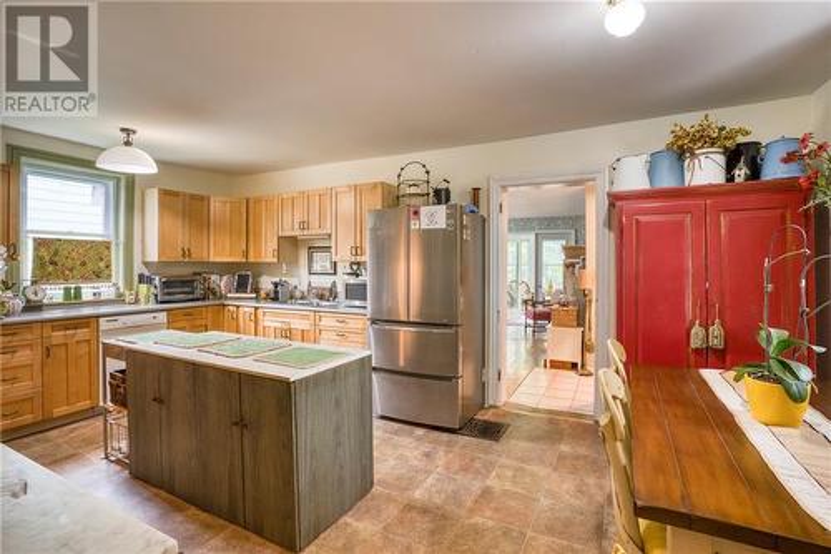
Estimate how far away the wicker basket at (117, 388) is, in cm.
256.8
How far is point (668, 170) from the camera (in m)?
2.693
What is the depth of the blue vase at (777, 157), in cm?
239.3
